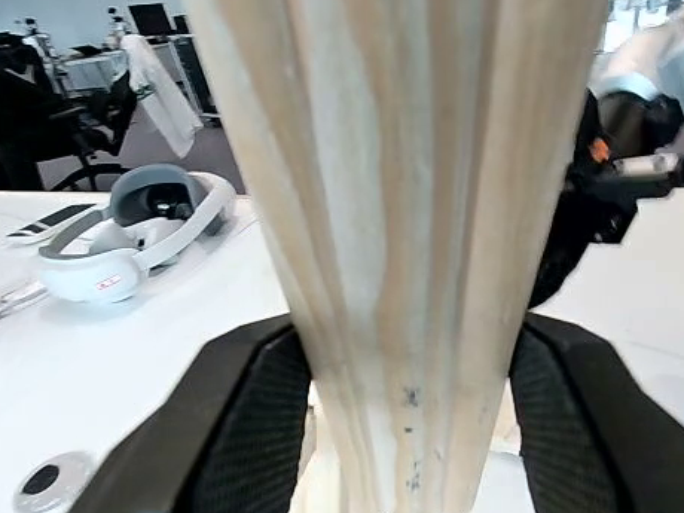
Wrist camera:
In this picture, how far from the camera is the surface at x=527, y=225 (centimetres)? 6.4 centimeters, roughly.
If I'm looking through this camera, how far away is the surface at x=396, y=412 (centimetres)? Somewhere near 9.0 centimeters.
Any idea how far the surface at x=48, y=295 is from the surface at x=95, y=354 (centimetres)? I'd say 21.0 centimeters.
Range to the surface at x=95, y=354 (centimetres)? Its depth is about 53.4 centimeters.
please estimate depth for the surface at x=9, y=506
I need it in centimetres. 37.2 centimeters or so.
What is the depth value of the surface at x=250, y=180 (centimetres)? I'd estimate 6.5 centimeters.
